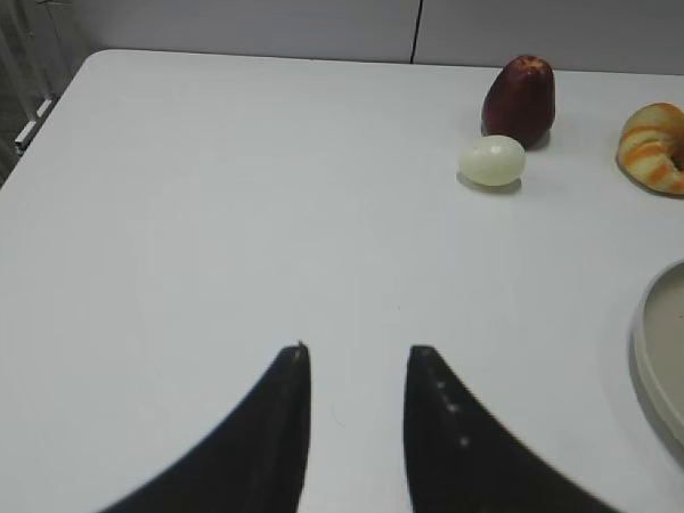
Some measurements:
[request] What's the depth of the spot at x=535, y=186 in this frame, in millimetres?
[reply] 499mm
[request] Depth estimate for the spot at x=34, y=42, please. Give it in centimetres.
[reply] 69cm
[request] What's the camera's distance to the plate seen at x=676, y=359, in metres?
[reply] 0.37m
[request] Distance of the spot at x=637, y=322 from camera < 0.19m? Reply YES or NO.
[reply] NO
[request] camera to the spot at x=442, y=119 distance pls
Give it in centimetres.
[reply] 57cm
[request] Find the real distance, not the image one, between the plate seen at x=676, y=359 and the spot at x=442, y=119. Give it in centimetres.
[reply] 31cm
